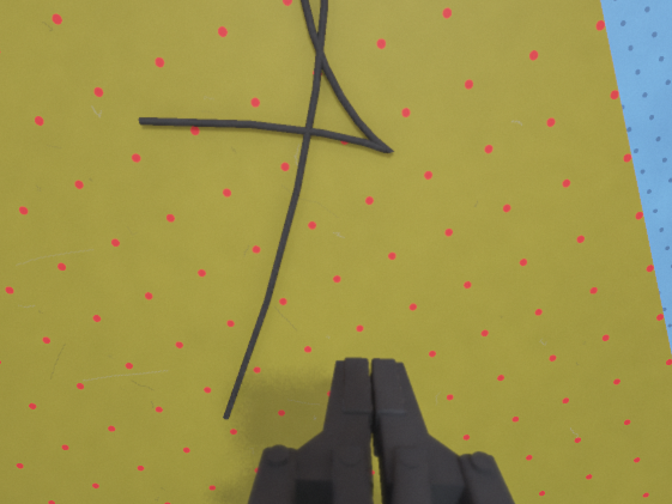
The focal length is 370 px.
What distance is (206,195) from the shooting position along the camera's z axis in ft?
0.568

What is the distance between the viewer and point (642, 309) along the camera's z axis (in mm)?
190

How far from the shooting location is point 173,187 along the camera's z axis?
0.172m

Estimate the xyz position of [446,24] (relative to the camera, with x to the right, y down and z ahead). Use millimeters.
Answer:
(47, -96, 155)

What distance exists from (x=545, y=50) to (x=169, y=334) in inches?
8.74

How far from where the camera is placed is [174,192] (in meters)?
0.173

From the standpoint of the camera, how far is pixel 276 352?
194 mm

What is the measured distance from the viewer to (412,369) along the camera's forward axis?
198 millimetres

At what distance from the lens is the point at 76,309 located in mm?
187

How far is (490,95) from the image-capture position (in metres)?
0.162

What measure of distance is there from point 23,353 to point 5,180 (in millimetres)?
89

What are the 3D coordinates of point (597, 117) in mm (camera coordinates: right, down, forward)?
(119, -61, 165)

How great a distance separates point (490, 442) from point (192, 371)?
174 mm

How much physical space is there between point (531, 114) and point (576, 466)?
0.206m

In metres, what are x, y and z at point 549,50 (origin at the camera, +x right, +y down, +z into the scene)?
(0.093, -0.087, 0.158)

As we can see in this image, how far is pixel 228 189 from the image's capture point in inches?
6.79

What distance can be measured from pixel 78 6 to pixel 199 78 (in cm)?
5.3
